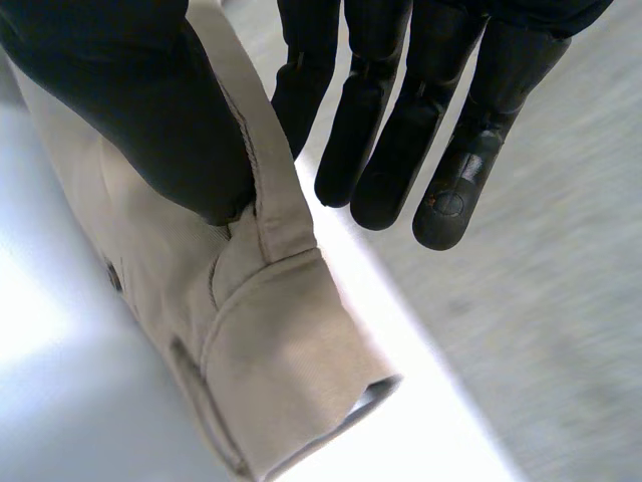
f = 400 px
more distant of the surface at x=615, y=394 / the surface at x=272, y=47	surface at x=272, y=47
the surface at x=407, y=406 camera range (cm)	44.8
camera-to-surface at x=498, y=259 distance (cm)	57.0
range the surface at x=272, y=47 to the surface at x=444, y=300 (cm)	58.0
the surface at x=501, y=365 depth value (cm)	56.7
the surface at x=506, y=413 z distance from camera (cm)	56.3
